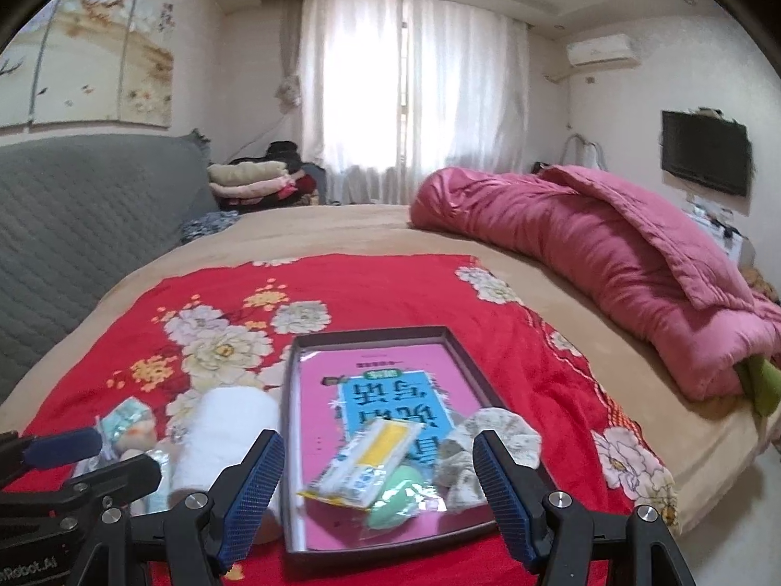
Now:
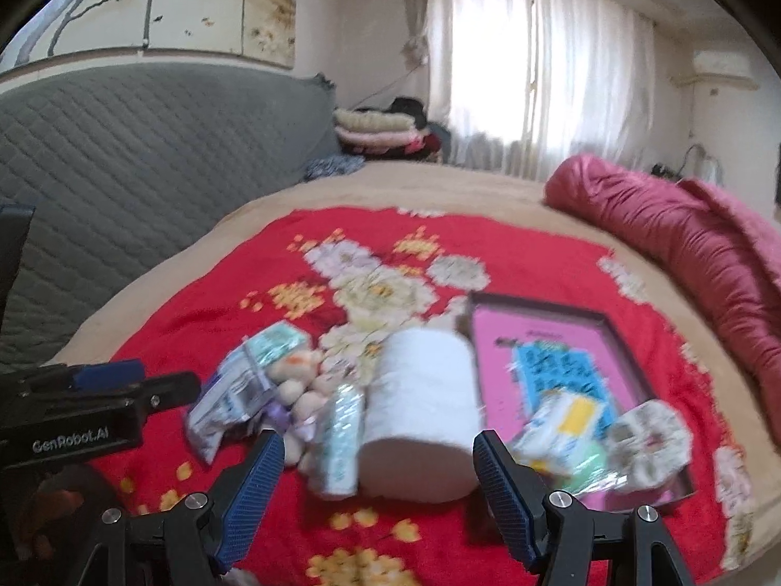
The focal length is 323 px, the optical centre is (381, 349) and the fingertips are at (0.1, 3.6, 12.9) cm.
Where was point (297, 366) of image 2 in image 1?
[134, 437]
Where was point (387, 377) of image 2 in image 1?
[186, 438]
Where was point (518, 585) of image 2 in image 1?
out of view
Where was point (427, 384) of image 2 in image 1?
[214, 441]
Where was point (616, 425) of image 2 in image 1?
[445, 442]
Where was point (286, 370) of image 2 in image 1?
[127, 441]
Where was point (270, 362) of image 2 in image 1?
[119, 436]
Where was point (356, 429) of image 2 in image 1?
[166, 486]
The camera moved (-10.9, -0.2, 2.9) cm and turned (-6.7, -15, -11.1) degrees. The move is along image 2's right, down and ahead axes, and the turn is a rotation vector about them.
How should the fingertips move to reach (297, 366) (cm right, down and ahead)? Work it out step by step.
Same point in image 1: (134, 437)
Lens distortion: too large to triangulate
Depth ≈ 27.7 cm
Right of the camera = (x − centre x) × depth / focal length = (297 − 381) × 27.7 / 323 = -7.2 cm
Down from the camera = (y − centre y) × depth / focal length = (366 − 349) × 27.7 / 323 = 1.5 cm
From the fingertips = (right, down, depth) − fingertips = (-7.2, 1.5, 27.7) − (0.1, 3.6, 12.9) = (-7.3, -2.1, 14.8) cm
Between the fingers? no
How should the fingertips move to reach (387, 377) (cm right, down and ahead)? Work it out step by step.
Same point in image 1: (186, 438)
Lens distortion: too large to triangulate
Depth ≈ 23.8 cm
Right of the camera = (x − centre x) × depth / focal length = (387 − 381) × 23.8 / 323 = 0.4 cm
Down from the camera = (y − centre y) × depth / focal length = (377 − 349) × 23.8 / 323 = 2.1 cm
From the fingertips = (right, down, depth) − fingertips = (0.4, 2.1, 23.8) − (0.1, 3.6, 12.9) = (0.3, -1.5, 10.9) cm
Between the fingers? no
